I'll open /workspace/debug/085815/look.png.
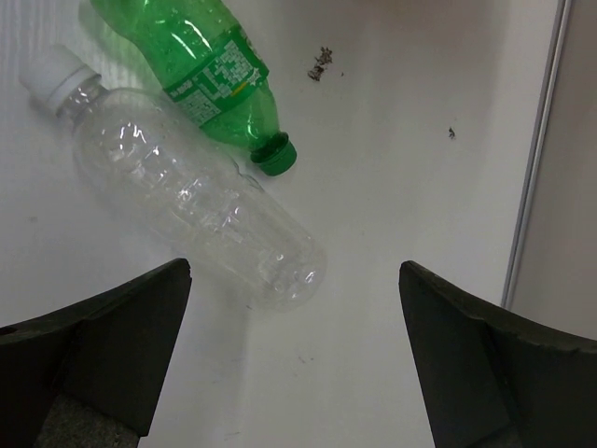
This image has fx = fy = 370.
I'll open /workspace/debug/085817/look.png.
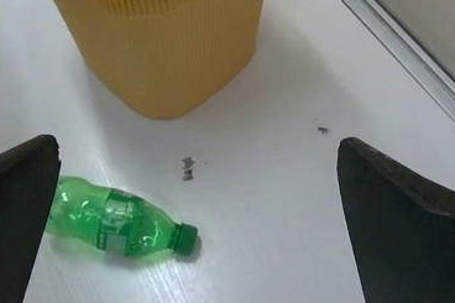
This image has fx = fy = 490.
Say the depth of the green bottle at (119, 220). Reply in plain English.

Maybe 469 mm.

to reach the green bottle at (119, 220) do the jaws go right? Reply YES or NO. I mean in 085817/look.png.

NO.

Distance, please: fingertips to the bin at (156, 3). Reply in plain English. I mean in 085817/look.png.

286 mm from the fingertips.

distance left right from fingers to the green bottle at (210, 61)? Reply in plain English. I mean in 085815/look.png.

About 48 mm left, I think.

